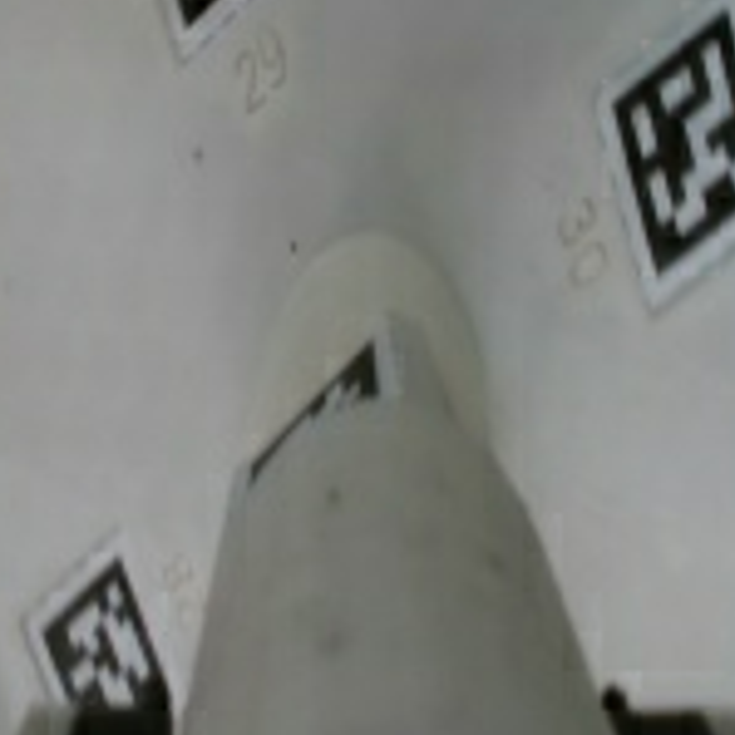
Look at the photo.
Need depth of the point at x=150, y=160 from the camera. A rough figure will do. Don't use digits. Fourteen centimetres.
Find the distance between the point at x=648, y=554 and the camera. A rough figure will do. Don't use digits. Fifteen centimetres.
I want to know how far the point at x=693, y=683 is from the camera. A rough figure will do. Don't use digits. Fifteen centimetres.
